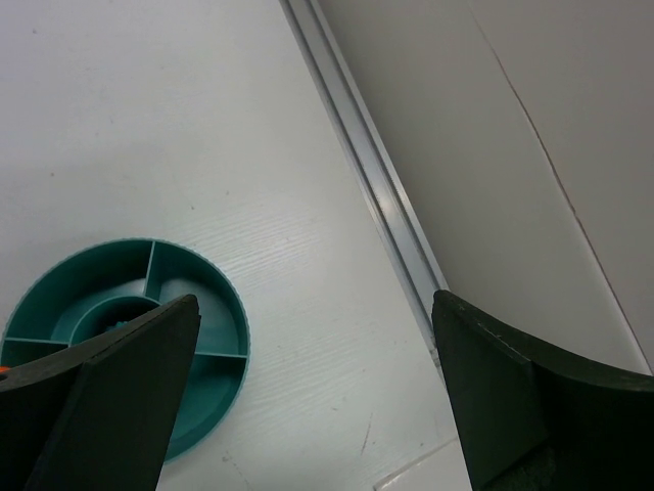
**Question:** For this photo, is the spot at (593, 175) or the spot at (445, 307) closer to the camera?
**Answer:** the spot at (445, 307)

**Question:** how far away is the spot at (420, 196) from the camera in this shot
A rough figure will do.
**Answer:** 482 millimeters

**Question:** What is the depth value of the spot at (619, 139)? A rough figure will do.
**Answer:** 287 millimeters

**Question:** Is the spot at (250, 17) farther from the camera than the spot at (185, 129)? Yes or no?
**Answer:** yes

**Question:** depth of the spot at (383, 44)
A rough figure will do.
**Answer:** 467 millimeters

